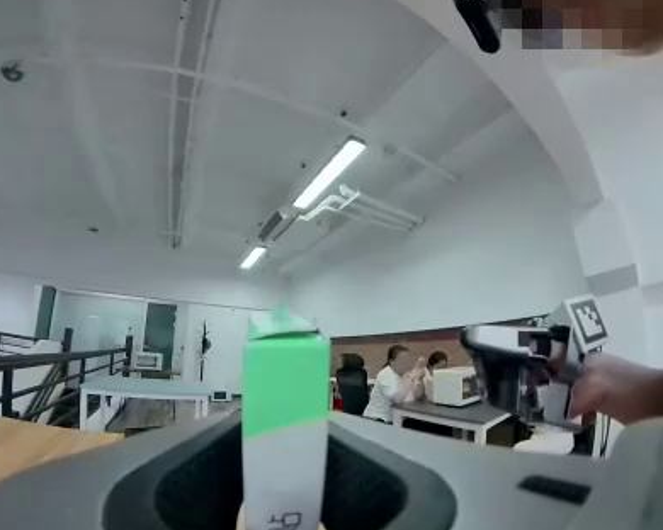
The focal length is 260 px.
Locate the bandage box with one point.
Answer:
(284,434)

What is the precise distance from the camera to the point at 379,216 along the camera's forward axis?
3207mm

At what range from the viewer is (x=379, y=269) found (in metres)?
3.986

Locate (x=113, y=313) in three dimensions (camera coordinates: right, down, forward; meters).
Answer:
(-5.497, 1.174, 4.932)

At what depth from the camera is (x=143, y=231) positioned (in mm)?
4488

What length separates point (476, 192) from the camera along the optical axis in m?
2.811

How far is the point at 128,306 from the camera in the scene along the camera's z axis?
5.232 m

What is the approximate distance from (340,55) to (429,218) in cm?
215.0

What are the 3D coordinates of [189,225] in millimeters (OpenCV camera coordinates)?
(-2610, -805, 4298)

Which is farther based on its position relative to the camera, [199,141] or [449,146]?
[449,146]

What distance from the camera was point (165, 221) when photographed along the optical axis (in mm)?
4213

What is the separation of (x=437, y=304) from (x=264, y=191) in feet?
9.200

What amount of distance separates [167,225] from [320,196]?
10.434ft

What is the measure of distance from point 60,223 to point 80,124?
363.1 cm

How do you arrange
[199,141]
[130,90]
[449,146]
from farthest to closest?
[449,146] > [199,141] > [130,90]

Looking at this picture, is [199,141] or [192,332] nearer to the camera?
[199,141]

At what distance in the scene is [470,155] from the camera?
2.797 meters

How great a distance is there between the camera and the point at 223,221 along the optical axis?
4.382 m
